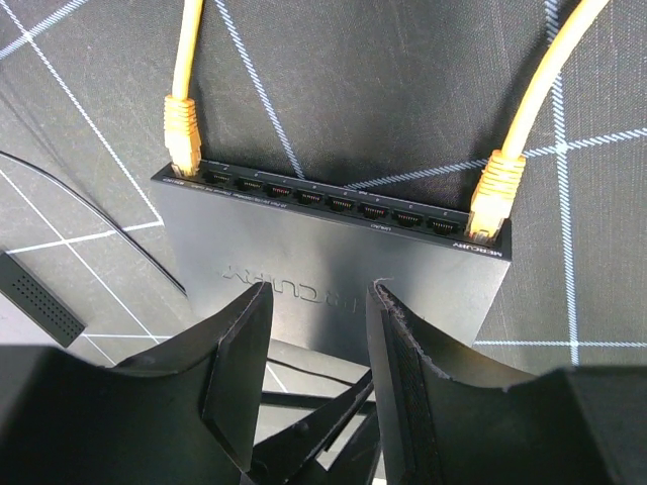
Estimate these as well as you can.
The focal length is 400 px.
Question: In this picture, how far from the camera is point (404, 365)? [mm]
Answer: Around 86 mm.

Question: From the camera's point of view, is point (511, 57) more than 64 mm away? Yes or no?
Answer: Yes.

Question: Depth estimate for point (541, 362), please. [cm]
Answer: Around 21.0 cm.

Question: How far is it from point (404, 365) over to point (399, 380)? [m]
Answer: Around 0.008 m.

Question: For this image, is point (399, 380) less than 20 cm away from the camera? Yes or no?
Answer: Yes.

